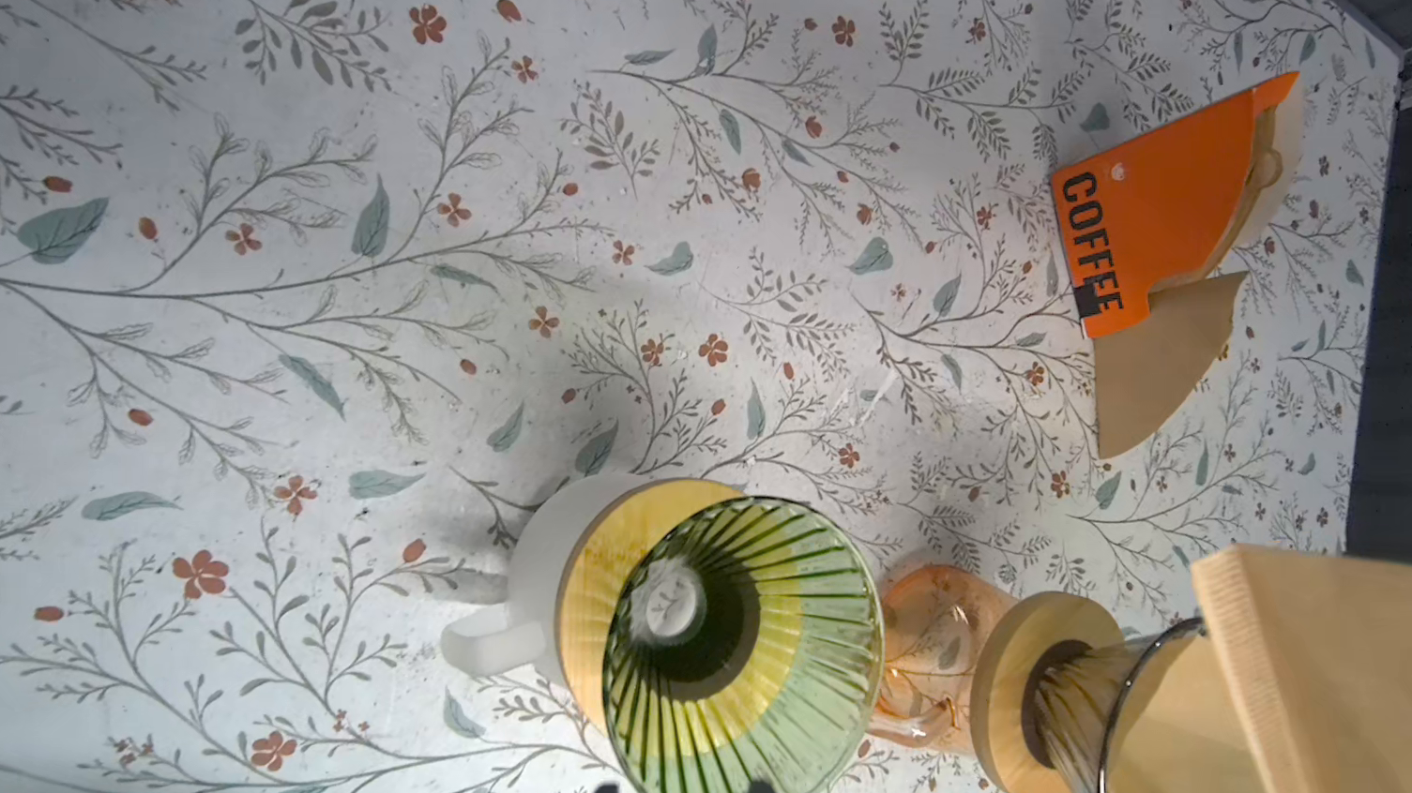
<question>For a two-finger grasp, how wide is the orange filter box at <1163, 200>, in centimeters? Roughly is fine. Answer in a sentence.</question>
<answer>The width across the orange filter box at <1163, 200> works out to 8 centimeters.</answer>
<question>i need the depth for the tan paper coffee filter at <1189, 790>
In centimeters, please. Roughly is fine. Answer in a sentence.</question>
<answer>From the viewpoint of this photo, the tan paper coffee filter at <1189, 790> is 25 centimeters away.</answer>
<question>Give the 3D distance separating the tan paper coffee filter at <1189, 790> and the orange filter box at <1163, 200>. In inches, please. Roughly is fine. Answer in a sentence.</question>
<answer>The 3D distance between the tan paper coffee filter at <1189, 790> and the orange filter box at <1163, 200> comes to 12 inches.</answer>
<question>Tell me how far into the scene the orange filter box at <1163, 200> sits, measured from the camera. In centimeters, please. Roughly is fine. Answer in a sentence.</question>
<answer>From the lens, the orange filter box at <1163, 200> is about 38 centimeters away.</answer>
